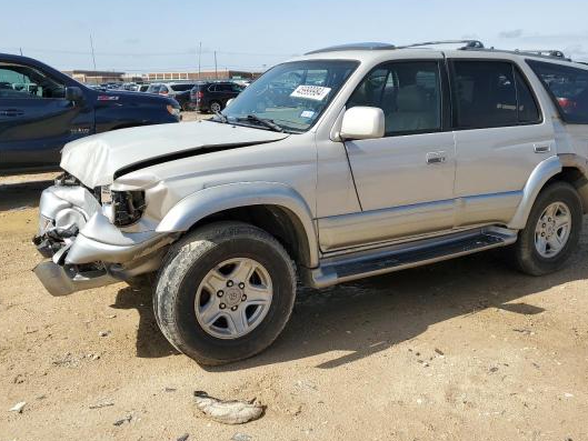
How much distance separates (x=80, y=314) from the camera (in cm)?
427

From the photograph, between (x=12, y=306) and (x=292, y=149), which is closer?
(x=292, y=149)

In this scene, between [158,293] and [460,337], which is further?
[460,337]

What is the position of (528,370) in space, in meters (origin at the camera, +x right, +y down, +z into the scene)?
(1.45, 0.93, 3.53)

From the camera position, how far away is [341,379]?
11.2ft

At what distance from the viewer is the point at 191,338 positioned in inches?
132

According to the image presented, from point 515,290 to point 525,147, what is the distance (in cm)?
121

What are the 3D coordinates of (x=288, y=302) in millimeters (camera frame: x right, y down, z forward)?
(-34, 516, 3628)

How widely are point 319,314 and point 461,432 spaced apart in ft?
5.20

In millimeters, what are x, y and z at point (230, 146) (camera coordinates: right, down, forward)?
(-388, -457, 3546)

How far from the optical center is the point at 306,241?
3.71 metres

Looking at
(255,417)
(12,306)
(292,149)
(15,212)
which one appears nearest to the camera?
(255,417)

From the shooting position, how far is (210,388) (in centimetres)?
332

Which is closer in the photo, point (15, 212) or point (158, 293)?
point (158, 293)

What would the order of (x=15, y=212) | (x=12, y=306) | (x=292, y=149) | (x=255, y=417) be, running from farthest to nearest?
(x=15, y=212), (x=12, y=306), (x=292, y=149), (x=255, y=417)

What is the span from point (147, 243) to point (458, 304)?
253 centimetres

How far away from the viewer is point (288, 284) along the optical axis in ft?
11.8

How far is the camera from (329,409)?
3114 millimetres

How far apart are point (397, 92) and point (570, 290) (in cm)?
232

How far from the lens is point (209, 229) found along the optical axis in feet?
11.2

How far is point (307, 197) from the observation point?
3652mm

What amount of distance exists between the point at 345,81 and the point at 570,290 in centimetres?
268

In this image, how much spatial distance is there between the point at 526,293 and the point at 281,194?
2504mm
